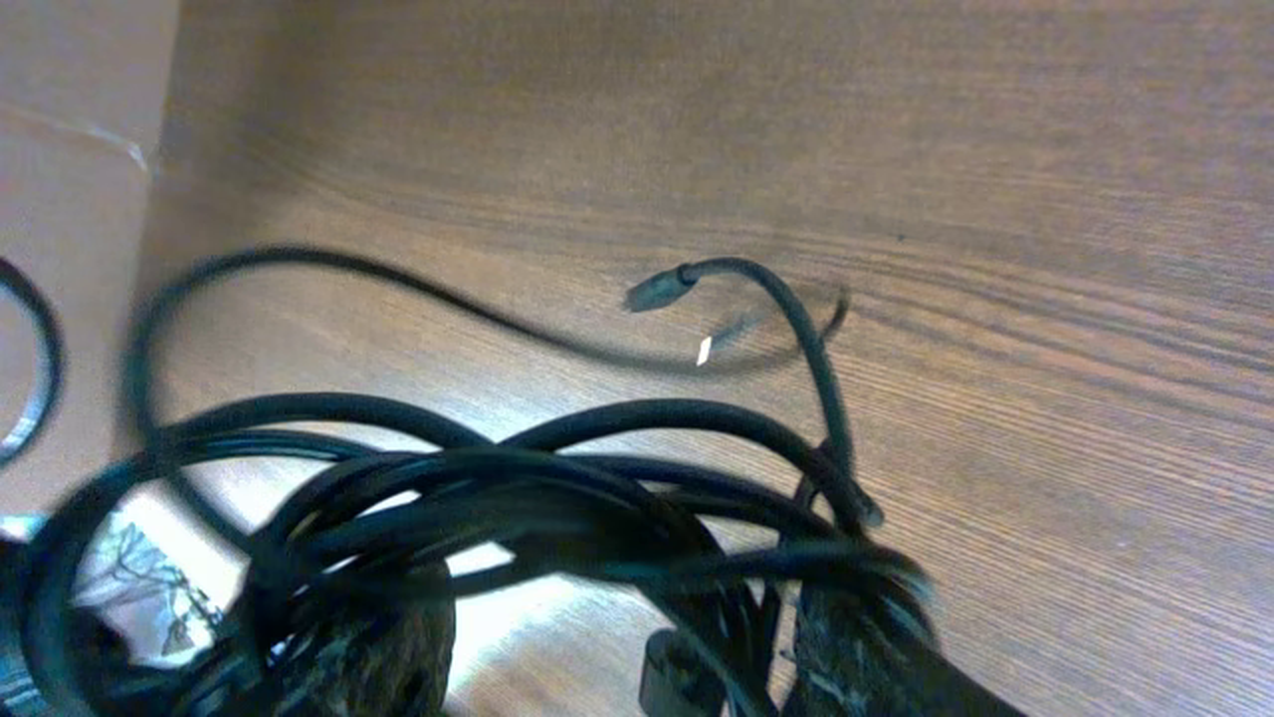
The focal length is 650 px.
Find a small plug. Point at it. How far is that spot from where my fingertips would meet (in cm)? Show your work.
Where the fingertips would meet: pixel (630, 595), depth ≈ 9.5 cm
Small plug: pixel (665, 287), depth ≈ 34.4 cm
Ahead = object depth - fingertip depth = 34.4 - 9.5 = 24.9 cm
Right of the fingertips ≈ 1.9 cm
Down from the fingertips ≈ -7.2 cm
Distance = sqrt(ahead^2 + right^2 + down^2) = sqrt(24.9^2 + 1.9^2 + (-7.2)^2) = 26.0 cm
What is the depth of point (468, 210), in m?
0.429
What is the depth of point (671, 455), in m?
0.338
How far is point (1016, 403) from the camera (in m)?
0.255
